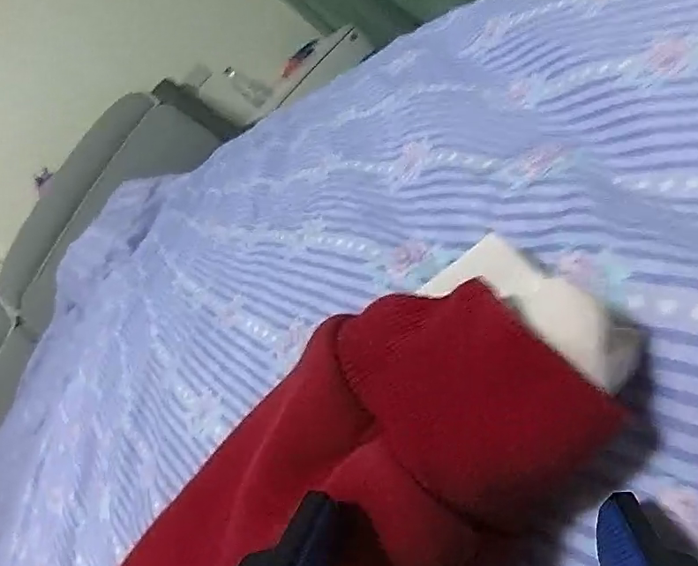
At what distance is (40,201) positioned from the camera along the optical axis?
5.369ft

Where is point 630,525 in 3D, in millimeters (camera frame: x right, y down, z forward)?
(46, 40, 76)

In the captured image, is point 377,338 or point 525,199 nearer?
point 377,338

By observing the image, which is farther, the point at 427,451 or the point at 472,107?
the point at 472,107

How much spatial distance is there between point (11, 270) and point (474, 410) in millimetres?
1932

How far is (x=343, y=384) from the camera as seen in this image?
133mm

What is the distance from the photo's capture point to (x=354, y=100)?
38.2 centimetres

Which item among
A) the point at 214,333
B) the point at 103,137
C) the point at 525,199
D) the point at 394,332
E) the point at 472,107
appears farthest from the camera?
the point at 103,137

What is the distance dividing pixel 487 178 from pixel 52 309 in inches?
66.04

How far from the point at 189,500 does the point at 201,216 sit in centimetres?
46.1

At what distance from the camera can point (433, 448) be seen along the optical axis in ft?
0.339

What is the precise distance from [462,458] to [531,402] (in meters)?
0.017

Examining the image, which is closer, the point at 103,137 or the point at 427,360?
the point at 427,360

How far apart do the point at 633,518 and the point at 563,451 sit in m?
0.019

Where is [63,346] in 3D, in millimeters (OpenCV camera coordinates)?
(-694, 125, 1179)

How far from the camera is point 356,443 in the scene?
12.6cm

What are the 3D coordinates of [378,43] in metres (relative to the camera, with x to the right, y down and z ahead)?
(0.064, -0.801, 1.701)

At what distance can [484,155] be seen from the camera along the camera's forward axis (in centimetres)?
20.1

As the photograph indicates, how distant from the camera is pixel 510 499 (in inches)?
3.73

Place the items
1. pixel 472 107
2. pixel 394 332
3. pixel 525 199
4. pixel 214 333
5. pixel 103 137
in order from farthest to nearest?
pixel 103 137 → pixel 214 333 → pixel 472 107 → pixel 525 199 → pixel 394 332

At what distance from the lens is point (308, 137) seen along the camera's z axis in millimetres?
426

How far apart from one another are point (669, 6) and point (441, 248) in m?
0.135

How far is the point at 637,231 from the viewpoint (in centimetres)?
12.6
